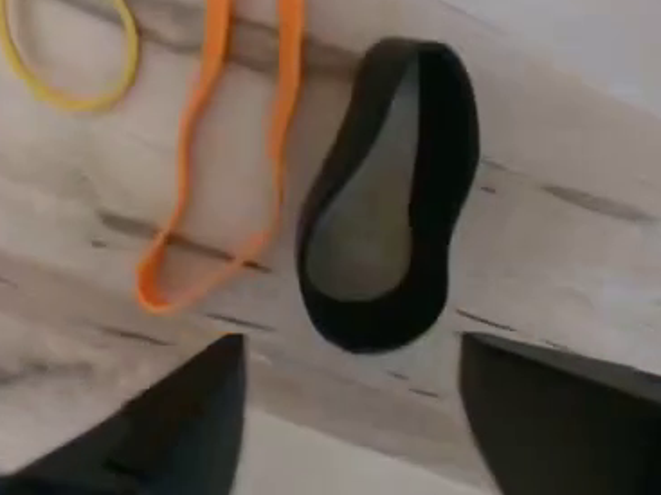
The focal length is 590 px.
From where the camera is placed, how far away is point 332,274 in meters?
0.120

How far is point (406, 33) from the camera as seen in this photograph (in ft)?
0.351

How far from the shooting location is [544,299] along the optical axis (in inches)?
4.90

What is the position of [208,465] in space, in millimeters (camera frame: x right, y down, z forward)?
(-16, 28, 75)

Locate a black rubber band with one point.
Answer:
(384,198)

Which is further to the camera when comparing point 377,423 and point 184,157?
point 377,423

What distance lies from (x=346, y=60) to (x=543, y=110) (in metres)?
0.038

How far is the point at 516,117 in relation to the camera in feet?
0.369

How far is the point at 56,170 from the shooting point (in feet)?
0.366

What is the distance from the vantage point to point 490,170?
115mm

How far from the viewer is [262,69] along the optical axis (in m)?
0.107

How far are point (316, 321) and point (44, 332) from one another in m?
0.062

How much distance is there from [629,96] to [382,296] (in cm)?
6.0

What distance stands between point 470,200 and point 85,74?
7.8 cm

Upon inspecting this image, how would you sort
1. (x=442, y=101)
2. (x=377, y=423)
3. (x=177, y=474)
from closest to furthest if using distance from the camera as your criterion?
(x=177, y=474)
(x=442, y=101)
(x=377, y=423)

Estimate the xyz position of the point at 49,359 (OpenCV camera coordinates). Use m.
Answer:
(-0.062, 0.025, 0.125)

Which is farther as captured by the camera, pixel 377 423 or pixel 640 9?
pixel 377 423

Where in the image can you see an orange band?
(231, 126)

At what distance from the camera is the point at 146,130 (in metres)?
0.110
